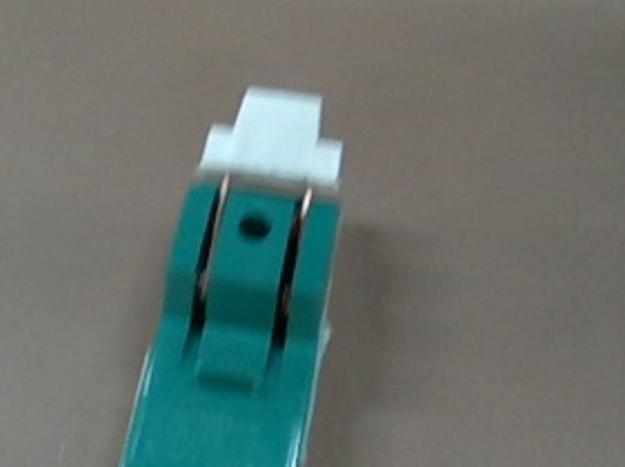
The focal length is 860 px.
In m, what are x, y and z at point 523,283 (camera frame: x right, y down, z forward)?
(0.067, 0.016, 0.277)

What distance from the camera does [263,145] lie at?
0.236 meters

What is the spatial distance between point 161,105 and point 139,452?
141 mm

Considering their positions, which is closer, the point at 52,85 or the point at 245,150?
the point at 245,150

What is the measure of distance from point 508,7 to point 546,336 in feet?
0.469

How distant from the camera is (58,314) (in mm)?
259

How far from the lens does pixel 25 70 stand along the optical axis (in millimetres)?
311

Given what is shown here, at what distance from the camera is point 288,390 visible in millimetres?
217

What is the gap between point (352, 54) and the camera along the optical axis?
326 millimetres

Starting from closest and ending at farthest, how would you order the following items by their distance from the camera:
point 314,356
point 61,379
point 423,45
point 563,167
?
point 314,356 → point 61,379 → point 563,167 → point 423,45

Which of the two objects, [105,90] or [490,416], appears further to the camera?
[105,90]

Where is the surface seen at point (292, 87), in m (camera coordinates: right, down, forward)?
(-0.008, -0.052, 0.315)

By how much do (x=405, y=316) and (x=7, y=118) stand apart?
15.3 centimetres

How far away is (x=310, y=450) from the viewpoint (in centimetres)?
24.2

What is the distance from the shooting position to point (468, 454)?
0.802 feet

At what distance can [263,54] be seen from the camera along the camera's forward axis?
323 millimetres

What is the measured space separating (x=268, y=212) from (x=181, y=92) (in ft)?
0.330

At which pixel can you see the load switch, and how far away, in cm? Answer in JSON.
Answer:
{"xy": [227, 388], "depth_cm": 21.6}
